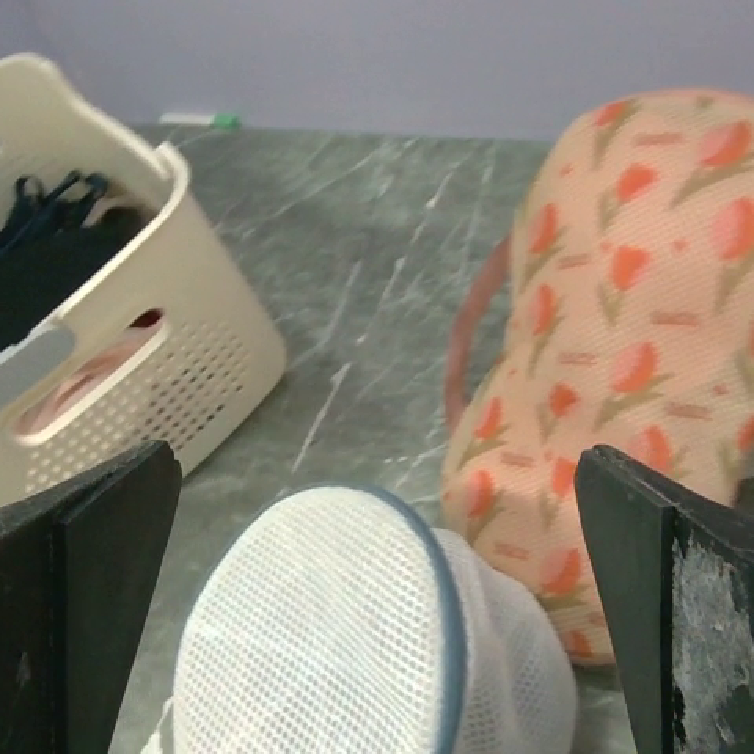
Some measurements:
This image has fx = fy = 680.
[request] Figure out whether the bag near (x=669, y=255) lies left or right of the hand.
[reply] right
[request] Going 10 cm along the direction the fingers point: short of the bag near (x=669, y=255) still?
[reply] yes
